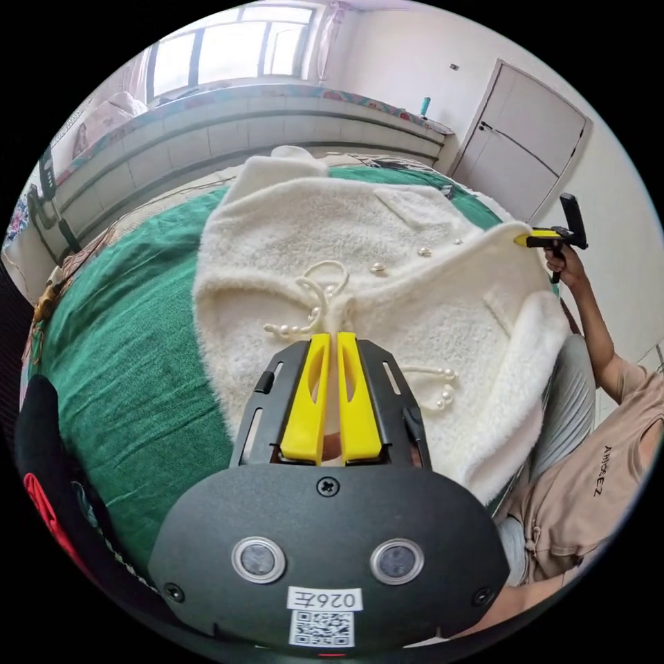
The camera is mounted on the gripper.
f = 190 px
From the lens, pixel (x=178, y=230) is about 24.7 cm away.
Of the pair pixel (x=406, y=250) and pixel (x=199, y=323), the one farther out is pixel (x=406, y=250).
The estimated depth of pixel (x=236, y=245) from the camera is 22.0 cm.
